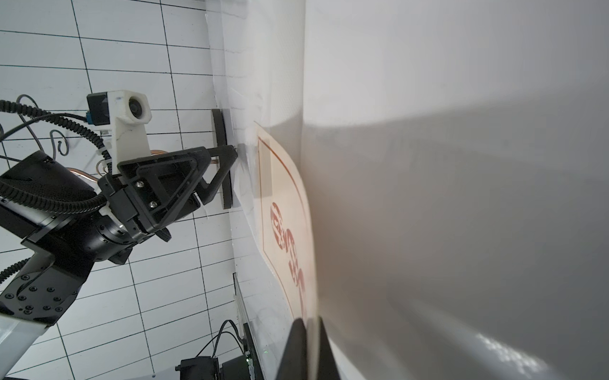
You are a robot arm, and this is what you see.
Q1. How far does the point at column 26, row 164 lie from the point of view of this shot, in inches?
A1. Depth: 9.3in.

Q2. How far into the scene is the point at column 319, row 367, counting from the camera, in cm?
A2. Roughly 6.7cm.

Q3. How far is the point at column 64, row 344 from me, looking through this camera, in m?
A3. I'd say 0.603m.

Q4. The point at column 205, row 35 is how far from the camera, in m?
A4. Roughly 0.631m from the viewpoint.

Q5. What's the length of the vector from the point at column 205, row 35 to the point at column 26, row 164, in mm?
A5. approx 530mm

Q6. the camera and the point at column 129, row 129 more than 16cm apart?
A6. Yes

